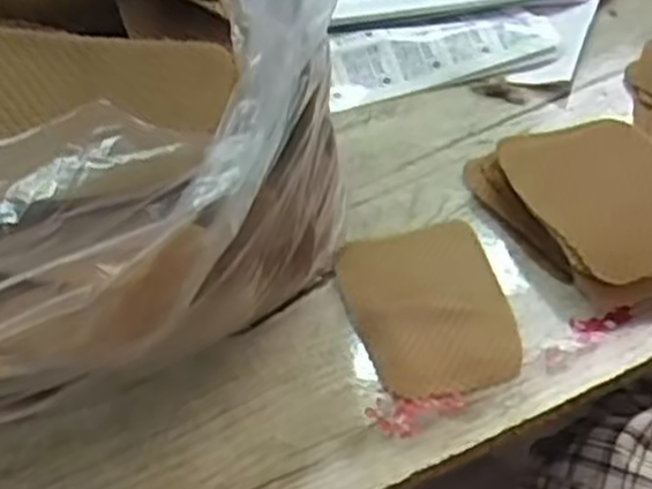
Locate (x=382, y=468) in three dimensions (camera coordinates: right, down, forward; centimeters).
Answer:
(2.9, 11.6, 43.4)

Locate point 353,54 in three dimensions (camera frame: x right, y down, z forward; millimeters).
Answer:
(22, -150, 667)

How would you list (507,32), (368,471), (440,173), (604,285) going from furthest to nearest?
(507,32)
(440,173)
(604,285)
(368,471)

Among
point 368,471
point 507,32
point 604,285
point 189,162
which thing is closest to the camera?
point 189,162

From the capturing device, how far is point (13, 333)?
30.3 cm

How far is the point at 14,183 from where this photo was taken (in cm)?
29.3

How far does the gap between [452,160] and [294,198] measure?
0.547ft

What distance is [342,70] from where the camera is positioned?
2.153 feet

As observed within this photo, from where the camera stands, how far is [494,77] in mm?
646

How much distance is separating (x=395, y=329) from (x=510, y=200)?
12.1 cm

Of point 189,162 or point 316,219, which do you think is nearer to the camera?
point 189,162

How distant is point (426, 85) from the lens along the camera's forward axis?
650mm

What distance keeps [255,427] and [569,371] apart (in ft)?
0.578

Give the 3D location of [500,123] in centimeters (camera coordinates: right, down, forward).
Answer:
(12.7, -8.8, 61.6)

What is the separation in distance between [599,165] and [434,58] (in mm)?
167

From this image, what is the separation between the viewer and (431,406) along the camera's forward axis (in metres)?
0.459

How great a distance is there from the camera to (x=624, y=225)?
502 mm

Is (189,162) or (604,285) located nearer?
(189,162)

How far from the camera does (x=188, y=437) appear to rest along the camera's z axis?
460 millimetres

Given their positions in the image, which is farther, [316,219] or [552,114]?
[552,114]

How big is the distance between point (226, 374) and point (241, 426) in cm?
3.5

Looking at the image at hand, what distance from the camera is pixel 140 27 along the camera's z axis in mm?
426

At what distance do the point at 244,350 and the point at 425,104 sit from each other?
255 millimetres
